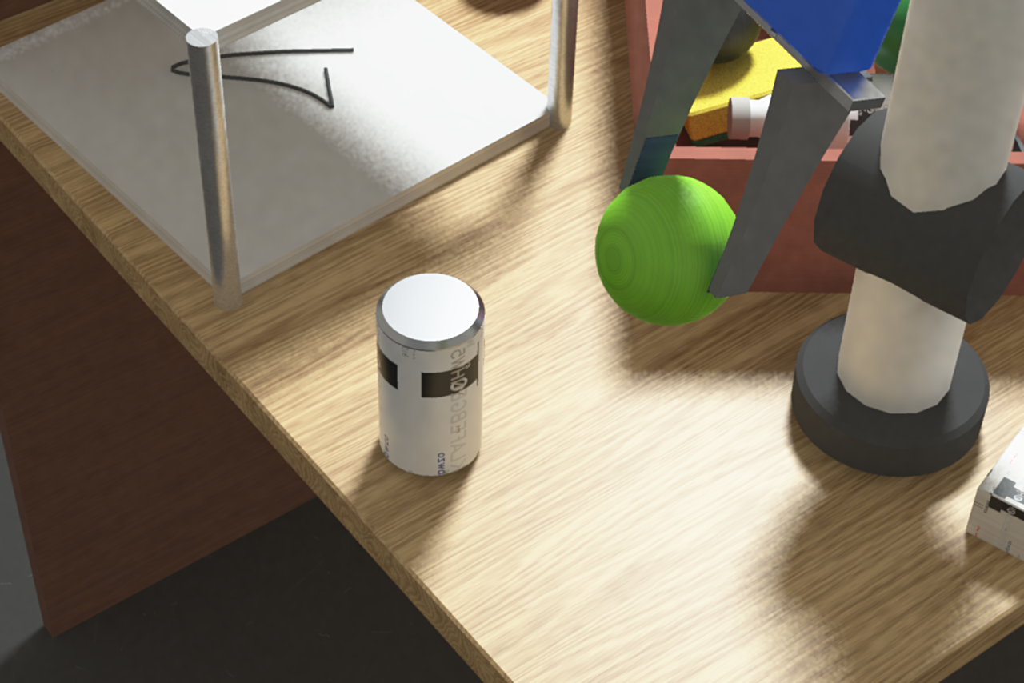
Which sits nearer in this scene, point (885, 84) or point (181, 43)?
point (885, 84)

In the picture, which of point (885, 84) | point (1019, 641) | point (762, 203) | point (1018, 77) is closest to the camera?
point (762, 203)

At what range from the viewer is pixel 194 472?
6.977 ft

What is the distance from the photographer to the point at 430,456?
1293mm

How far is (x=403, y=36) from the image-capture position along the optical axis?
1.609 meters

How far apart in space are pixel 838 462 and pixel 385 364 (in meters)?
0.302

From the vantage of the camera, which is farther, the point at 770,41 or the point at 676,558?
the point at 770,41

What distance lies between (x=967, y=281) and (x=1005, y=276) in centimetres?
6.7

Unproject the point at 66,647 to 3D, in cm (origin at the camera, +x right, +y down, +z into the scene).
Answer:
(-46.0, 31.5, 213.5)

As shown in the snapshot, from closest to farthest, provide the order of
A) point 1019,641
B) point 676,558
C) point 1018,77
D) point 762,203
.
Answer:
point 762,203 → point 1018,77 → point 676,558 → point 1019,641

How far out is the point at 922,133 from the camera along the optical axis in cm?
116.2

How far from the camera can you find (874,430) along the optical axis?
1302mm

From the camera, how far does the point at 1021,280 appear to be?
4.698 feet

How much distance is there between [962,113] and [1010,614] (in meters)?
0.315

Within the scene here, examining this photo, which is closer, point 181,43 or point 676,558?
point 676,558

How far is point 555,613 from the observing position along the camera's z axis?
1239 millimetres

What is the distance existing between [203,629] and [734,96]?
93.9 centimetres

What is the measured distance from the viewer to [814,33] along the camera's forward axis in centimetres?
82.1

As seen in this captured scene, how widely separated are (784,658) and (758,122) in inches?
16.57

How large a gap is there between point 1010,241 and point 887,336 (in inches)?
3.89

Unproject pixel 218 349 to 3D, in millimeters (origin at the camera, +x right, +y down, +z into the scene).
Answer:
(-197, 6, 1386)

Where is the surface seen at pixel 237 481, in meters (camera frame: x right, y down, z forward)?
(-0.289, 0.148, 2.181)

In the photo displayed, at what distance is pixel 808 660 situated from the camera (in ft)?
4.001
